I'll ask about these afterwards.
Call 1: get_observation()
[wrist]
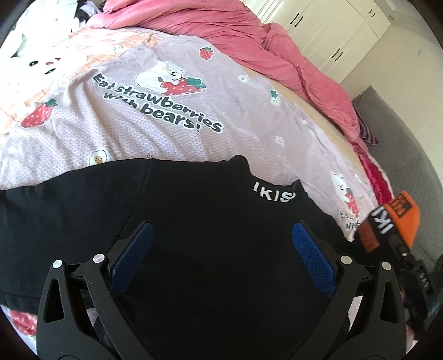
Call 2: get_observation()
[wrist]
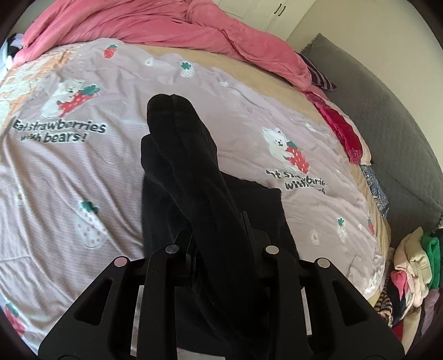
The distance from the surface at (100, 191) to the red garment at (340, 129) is 1140 mm.
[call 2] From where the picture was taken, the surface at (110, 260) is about 168 mm away.
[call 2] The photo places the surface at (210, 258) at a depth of 75 mm.
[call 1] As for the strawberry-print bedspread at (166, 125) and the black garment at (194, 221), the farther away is the strawberry-print bedspread.
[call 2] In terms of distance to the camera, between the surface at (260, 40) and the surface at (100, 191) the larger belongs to the surface at (260, 40).
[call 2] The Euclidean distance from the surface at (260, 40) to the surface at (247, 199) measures 990 mm.
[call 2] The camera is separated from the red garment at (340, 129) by 827 mm.
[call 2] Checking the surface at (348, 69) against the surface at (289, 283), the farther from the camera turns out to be the surface at (348, 69).
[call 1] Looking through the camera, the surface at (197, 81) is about 339 mm away.
